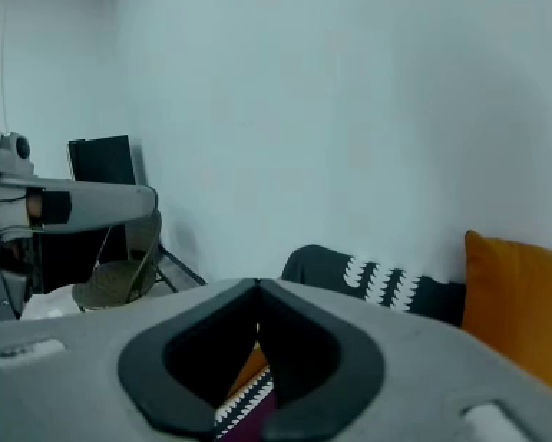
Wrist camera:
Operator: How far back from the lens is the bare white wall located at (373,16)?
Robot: 301 millimetres.
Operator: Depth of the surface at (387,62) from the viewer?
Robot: 337 millimetres.
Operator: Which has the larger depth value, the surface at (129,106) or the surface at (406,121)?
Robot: The surface at (129,106).
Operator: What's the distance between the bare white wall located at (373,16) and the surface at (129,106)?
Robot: 1576 millimetres.
